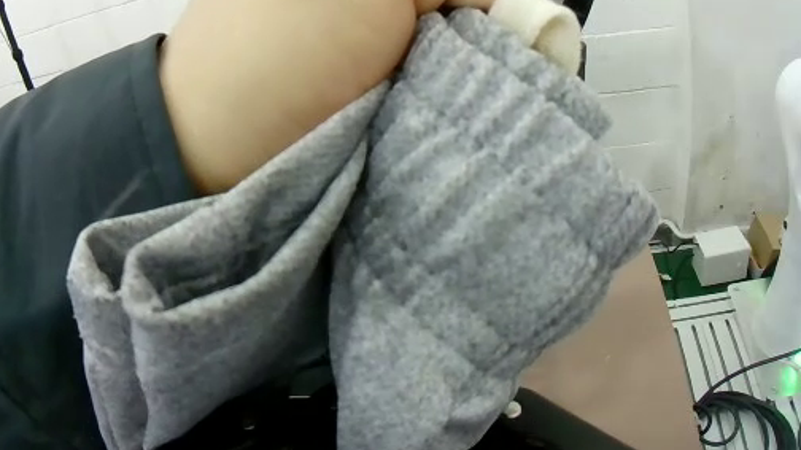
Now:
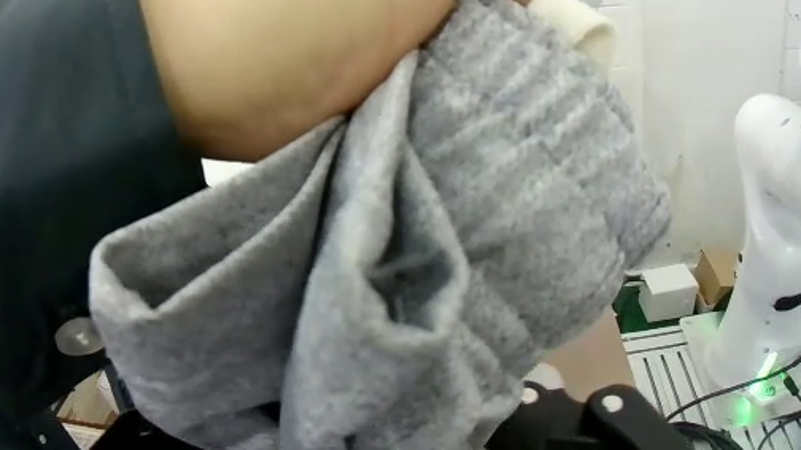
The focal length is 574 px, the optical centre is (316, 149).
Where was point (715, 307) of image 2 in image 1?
[764, 273]
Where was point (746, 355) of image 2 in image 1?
[791, 323]
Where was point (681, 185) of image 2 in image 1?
[733, 146]
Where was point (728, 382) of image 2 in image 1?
[774, 351]
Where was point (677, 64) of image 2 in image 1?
[724, 22]
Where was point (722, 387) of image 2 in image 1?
[768, 355]
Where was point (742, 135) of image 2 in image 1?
[784, 101]
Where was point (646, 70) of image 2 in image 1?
[693, 30]
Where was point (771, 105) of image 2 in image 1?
out of view
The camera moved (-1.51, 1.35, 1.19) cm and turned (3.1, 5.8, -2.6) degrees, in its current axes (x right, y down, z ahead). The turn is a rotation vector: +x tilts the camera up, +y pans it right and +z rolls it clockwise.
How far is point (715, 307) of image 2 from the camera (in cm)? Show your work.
In image 1: (764, 273)
Lens distortion: too large to triangulate
Depth by eye ≈ 128.1 cm
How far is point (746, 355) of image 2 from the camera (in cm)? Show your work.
In image 1: (791, 323)
Lens distortion: too large to triangulate
Depth by eye ≈ 56.6 cm
